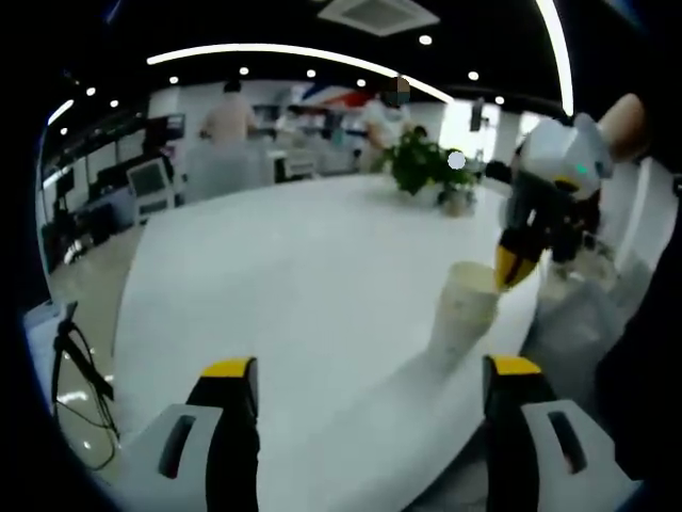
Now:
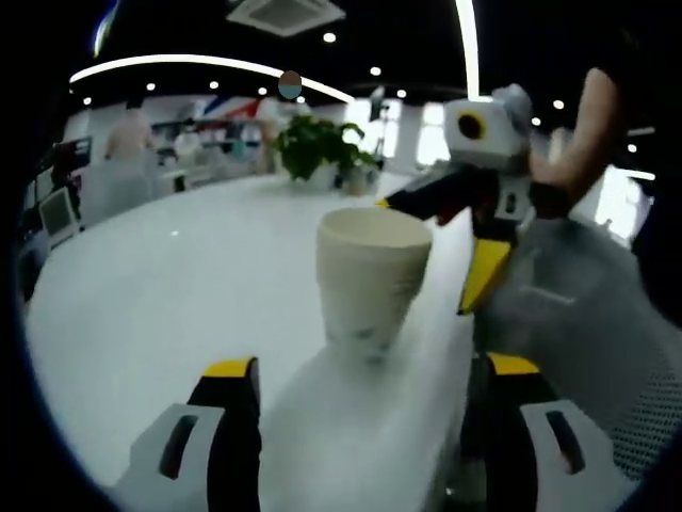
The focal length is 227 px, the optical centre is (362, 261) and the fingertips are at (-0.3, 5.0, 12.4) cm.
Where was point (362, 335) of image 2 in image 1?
[450, 353]
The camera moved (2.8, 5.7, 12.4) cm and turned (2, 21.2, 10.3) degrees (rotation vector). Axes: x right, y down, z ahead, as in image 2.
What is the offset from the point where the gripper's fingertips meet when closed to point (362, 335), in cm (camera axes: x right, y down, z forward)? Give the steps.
In image 1: (450, 353)
Lens distortion: too large to triangulate
Depth ≈ 13.9 cm
Right of the camera ≈ 0.0 cm
Down from the camera ≈ 4.7 cm
Offset = (right, down, depth) - fingertips = (0.0, 4.7, 13.9) - (-0.3, 5.0, 12.4) = (0.3, -0.3, 1.5) cm
Between the fingers? maybe
